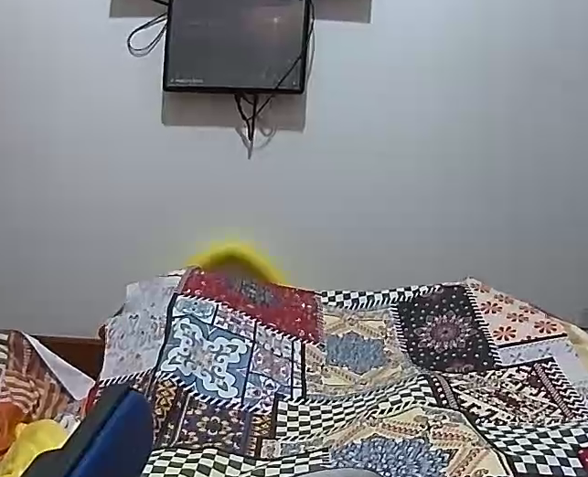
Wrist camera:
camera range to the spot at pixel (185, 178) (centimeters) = 164
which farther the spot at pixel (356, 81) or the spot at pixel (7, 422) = spot at pixel (356, 81)
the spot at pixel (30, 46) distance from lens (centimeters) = 152
